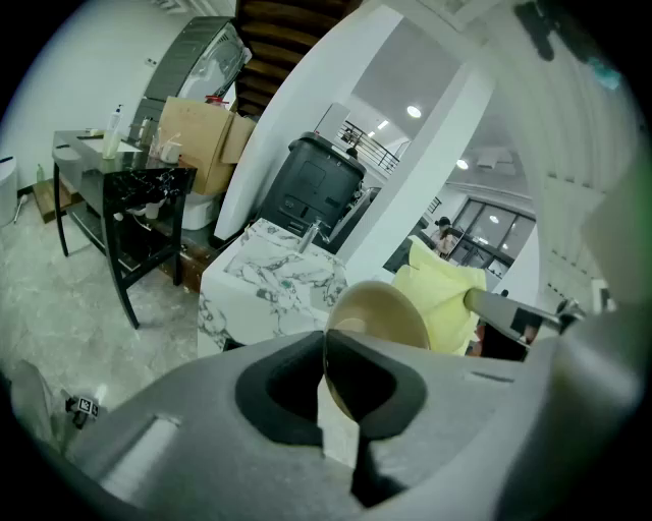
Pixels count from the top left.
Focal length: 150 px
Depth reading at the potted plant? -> I can't find the potted plant in this picture.
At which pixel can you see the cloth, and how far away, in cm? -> (443, 296), 15.0 centimeters
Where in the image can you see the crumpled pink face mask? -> No crumpled pink face mask in view, so I can't say.
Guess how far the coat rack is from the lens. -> I'd need a view that shows the coat rack, and this one doesn't.
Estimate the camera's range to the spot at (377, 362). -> 6.2 centimeters
